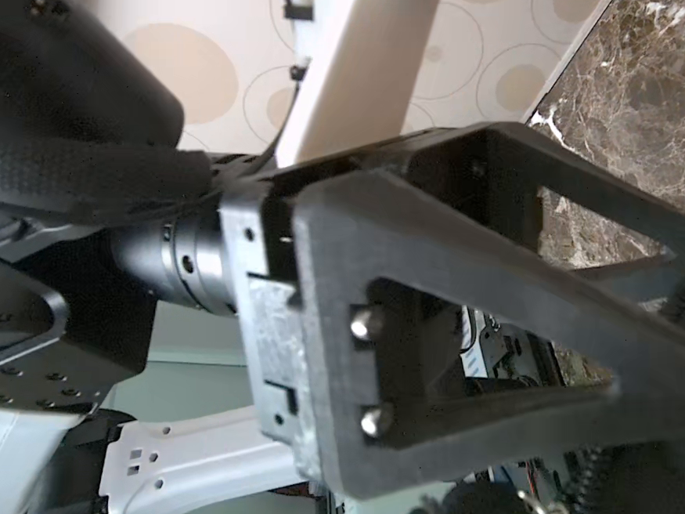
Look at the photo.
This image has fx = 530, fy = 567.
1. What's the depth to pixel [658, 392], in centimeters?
8.9
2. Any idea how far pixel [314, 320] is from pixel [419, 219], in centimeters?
2.9
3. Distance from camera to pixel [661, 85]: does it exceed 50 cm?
No.
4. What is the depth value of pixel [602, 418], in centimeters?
9.5
